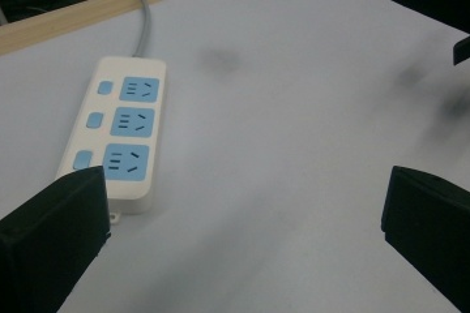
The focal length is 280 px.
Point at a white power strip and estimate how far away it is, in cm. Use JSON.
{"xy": [112, 142], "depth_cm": 23.2}
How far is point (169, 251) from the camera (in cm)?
22.0
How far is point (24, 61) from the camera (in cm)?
31.6
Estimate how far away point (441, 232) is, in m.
0.070
